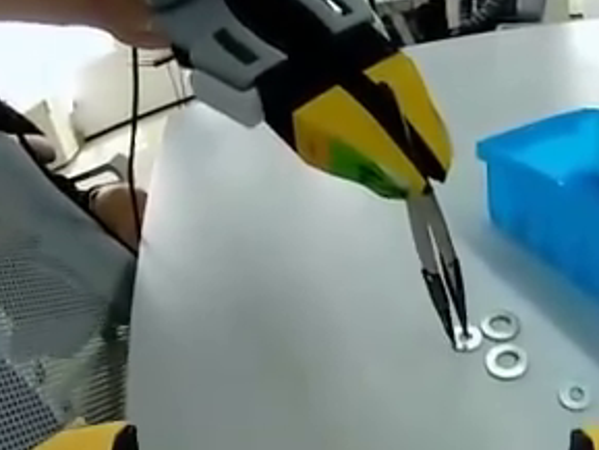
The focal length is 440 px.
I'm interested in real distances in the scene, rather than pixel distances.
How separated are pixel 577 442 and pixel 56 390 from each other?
262 millimetres

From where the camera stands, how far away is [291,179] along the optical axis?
39.1cm

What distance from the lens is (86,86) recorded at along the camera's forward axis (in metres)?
3.822

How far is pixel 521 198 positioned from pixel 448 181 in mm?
100

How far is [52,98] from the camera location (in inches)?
140.74

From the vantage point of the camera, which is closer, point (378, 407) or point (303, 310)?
point (378, 407)

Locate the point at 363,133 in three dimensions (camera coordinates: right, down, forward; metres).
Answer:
(0.020, -0.030, 0.139)

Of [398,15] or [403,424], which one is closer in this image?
[403,424]

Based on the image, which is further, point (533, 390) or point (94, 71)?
point (94, 71)

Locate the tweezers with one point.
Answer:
[434,245]

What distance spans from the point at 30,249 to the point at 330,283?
21.1 centimetres

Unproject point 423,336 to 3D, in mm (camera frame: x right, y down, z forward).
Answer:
(59, 54, 200)

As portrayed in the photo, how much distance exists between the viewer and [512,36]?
29.80 inches

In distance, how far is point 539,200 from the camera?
20.6 cm

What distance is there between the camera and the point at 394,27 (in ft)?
7.172

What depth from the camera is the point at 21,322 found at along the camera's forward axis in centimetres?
23.0

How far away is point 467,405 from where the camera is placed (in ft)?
0.528

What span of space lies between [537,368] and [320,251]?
0.515ft
